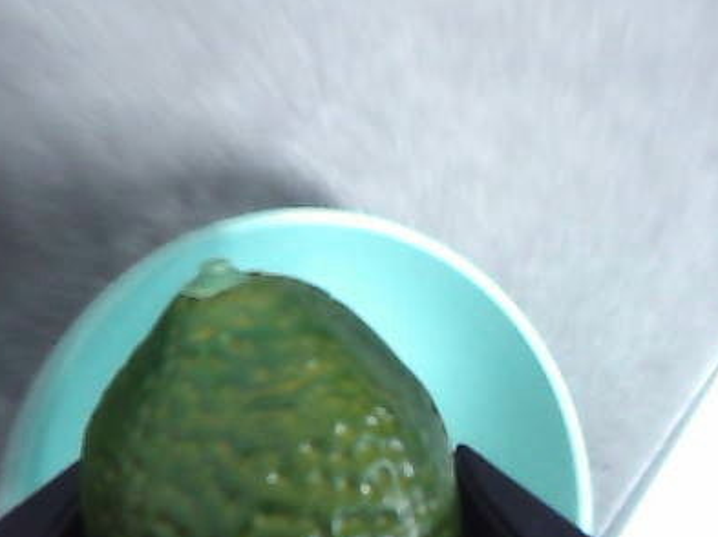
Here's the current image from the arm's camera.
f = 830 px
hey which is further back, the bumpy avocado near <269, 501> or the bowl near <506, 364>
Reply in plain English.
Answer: The bowl is the more distant one.
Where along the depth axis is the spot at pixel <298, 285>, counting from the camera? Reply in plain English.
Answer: Close to 4.2 in.
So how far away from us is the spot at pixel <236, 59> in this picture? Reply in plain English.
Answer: I'd estimate 9.3 in.
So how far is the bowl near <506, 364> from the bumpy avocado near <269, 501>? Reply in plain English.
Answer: Straight line: 4.9 in.
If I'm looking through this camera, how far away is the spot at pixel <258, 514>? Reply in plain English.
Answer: Estimated at 3.3 in.
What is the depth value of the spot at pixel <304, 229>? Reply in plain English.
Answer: Roughly 7.2 in.
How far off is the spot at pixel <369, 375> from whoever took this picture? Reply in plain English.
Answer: Estimated at 3.8 in.
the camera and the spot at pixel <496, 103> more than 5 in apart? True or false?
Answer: true
